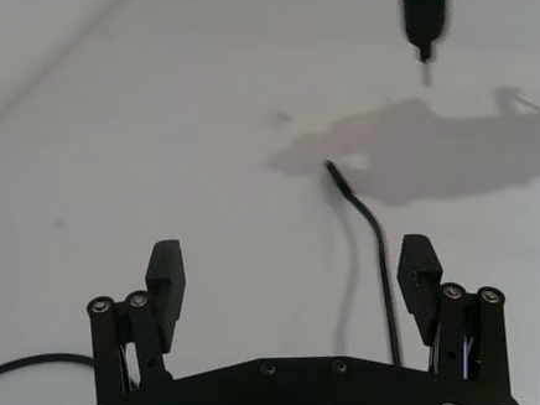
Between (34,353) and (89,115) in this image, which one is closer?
(34,353)

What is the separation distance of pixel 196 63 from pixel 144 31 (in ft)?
0.380

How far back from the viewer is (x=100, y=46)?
0.576m

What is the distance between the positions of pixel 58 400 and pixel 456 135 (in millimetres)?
340

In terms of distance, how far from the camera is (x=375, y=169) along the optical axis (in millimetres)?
377

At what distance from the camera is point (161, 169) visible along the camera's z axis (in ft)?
1.328

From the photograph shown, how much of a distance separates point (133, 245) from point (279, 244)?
0.101 m

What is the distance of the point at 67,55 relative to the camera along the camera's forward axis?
52.3 cm

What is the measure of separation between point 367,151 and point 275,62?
0.602 ft

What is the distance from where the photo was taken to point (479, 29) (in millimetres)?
500

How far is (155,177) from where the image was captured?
1.300 feet

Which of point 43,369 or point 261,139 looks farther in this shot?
point 261,139

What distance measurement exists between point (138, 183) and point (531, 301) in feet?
0.952

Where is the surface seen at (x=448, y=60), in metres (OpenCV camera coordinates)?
(0.176, -0.140, 0.479)

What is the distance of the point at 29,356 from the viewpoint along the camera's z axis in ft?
0.904

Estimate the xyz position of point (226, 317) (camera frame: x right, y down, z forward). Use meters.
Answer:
(-0.026, 0.067, 0.284)

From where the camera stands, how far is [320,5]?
610 millimetres

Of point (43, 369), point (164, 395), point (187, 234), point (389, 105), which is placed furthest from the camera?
point (389, 105)

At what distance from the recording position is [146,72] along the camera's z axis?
532 mm

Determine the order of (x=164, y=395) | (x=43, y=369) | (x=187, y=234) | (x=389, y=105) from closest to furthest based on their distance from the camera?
(x=164, y=395), (x=43, y=369), (x=187, y=234), (x=389, y=105)

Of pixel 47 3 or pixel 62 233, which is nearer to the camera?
pixel 62 233

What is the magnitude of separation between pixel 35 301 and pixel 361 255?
208 mm

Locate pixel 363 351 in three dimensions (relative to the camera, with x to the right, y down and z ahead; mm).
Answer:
(50, 79, 258)
